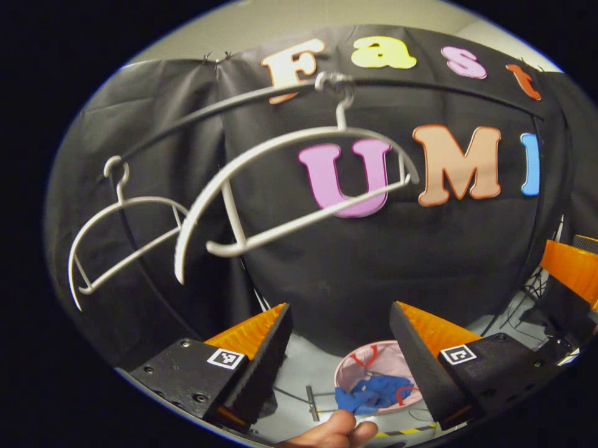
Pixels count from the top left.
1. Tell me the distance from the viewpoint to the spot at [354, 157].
Roughly 52 cm
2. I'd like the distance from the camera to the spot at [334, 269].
Roughly 67 cm
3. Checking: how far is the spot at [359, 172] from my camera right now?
Roughly 54 cm
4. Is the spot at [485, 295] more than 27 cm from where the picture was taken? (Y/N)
Y
